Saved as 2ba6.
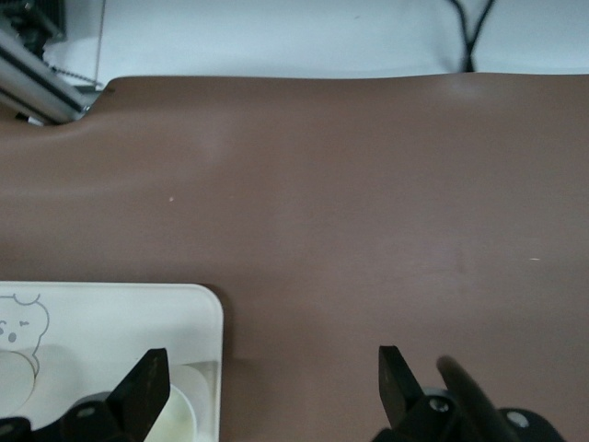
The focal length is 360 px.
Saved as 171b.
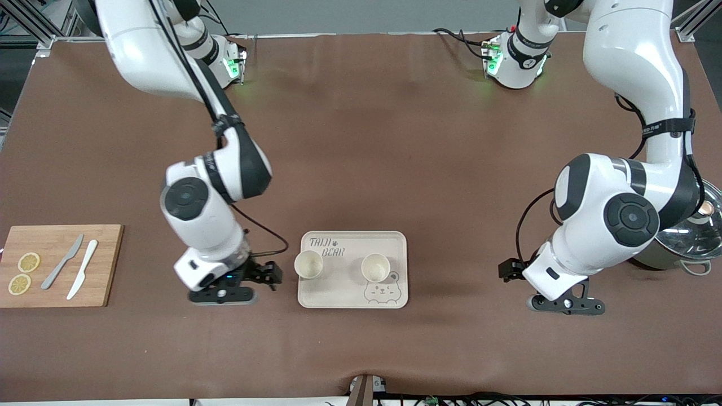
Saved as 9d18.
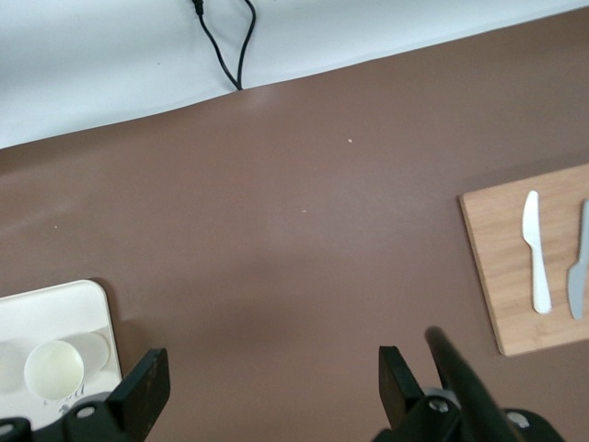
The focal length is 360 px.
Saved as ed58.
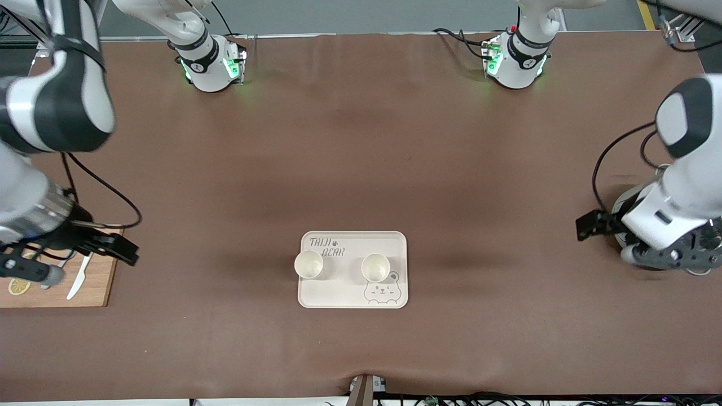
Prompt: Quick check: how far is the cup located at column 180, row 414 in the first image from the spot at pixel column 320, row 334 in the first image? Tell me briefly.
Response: About 14.7 cm, straight-line.

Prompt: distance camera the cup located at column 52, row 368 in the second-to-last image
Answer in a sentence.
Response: It's roughly 47.8 cm from the lens.

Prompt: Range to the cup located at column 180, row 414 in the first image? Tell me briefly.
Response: Close to 31.7 cm.

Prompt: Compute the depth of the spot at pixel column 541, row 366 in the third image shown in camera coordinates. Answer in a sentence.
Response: It's roughly 50.9 cm from the lens.

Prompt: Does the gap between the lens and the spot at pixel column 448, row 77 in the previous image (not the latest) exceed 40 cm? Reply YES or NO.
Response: YES

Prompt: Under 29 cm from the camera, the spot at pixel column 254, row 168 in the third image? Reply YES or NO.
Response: NO

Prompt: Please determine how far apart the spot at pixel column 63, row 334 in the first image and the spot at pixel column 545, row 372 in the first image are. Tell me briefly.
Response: Somewhere around 48.2 cm.

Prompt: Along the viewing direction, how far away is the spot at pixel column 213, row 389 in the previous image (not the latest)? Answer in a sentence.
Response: Its depth is about 52.7 cm.

